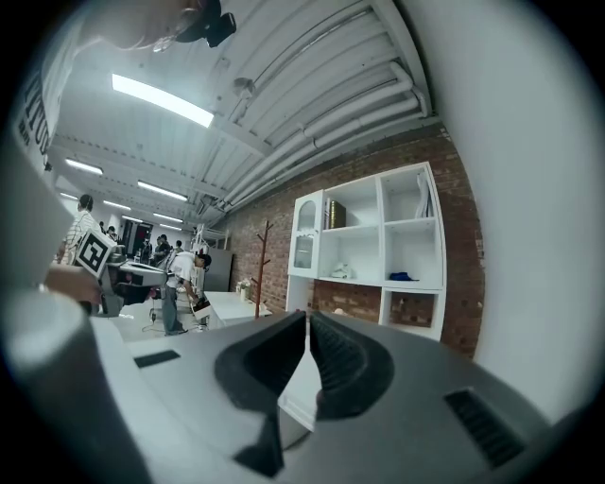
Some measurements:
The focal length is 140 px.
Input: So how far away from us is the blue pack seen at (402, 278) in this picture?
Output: From where the picture was taken, the blue pack seen at (402, 278) is about 0.67 m away.
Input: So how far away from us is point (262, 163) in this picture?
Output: From where the picture was taken, point (262, 163) is about 1.64 m away.
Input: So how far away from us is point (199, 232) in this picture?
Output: From where the picture was taken, point (199, 232) is about 3.13 m away.
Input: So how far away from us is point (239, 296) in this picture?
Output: From where the picture was taken, point (239, 296) is about 2.15 m away.
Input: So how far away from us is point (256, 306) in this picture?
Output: From where the picture was taken, point (256, 306) is about 1.17 m away.
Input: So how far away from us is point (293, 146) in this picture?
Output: From where the picture was taken, point (293, 146) is about 1.32 m away.
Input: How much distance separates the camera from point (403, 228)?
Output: The depth at point (403, 228) is 0.71 m.
